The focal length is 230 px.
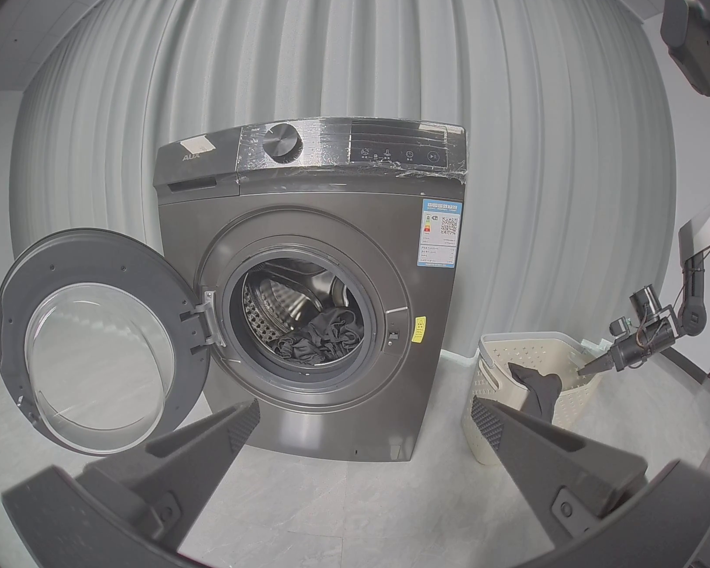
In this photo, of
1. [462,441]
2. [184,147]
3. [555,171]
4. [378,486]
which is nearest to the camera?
[184,147]

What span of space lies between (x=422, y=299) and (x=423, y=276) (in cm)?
4.4

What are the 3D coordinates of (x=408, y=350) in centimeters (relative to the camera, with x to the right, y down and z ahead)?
(10.4, 13.2, 43.0)

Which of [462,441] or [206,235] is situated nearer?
[206,235]

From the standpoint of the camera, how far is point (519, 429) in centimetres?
6.1

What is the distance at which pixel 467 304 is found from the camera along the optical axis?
3.287ft

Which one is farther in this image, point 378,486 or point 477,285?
point 477,285

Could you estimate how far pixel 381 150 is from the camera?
315 millimetres

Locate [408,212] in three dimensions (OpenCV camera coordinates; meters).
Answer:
(0.085, -0.115, 0.347)

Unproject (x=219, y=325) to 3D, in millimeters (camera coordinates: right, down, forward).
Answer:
(-301, 91, 456)

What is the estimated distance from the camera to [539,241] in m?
0.871

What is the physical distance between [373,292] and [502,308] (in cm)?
90.3

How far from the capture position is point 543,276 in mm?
910

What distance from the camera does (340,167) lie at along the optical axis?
0.327 metres

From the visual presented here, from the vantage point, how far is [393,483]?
0.508 metres

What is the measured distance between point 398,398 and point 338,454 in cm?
28.9

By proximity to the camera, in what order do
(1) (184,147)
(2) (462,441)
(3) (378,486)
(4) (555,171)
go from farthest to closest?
(4) (555,171) → (2) (462,441) → (3) (378,486) → (1) (184,147)

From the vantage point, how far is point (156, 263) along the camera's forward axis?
327mm

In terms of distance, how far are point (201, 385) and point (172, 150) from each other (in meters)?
0.496

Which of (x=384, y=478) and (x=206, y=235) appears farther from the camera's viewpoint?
(x=384, y=478)

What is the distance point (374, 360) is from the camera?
44.7 centimetres

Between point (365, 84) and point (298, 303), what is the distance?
880mm

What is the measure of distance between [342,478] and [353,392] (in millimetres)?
324
